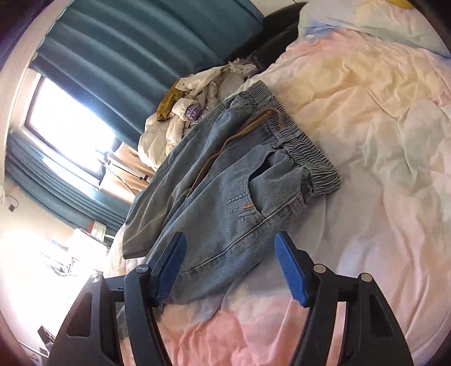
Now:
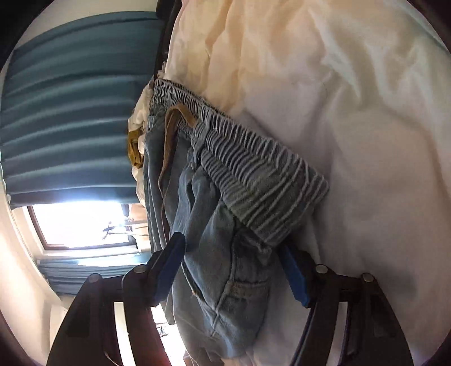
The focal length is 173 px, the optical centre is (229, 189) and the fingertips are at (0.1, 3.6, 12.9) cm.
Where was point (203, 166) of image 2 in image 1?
[287, 149]
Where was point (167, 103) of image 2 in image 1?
[259, 100]
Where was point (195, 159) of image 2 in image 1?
[279, 144]
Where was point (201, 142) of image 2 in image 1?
[288, 139]
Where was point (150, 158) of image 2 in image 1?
[227, 122]
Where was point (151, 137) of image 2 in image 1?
[237, 111]
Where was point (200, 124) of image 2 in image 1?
[289, 130]
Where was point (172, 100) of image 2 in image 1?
[269, 103]
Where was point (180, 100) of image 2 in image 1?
[279, 109]
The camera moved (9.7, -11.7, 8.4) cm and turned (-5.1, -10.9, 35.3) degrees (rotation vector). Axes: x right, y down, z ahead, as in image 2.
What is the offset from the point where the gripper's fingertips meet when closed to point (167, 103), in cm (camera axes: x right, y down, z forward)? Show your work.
Match in image 1: (259, 100)
Lens distortion: too large to triangulate
Depth ≈ 24.3 cm
Right of the camera ≈ -10.1 cm
Down from the camera ≈ -13.9 cm
Offset = (right, down, depth) − fingertips = (-10.1, -13.9, 24.3) − (0.1, 3.6, 12.9) = (-10.2, -17.5, 11.4) cm
Between the fingers? no
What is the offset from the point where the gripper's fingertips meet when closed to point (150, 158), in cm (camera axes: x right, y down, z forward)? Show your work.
Match in image 1: (227, 122)
Lens distortion: too large to triangulate
Depth ≈ 26.1 cm
Right of the camera ≈ -13.1 cm
Down from the camera ≈ -5.1 cm
Offset = (right, down, depth) − fingertips = (-13.1, -5.1, 26.1) − (0.1, 3.6, 12.9) = (-13.2, -8.7, 13.2) cm
Between the fingers? no
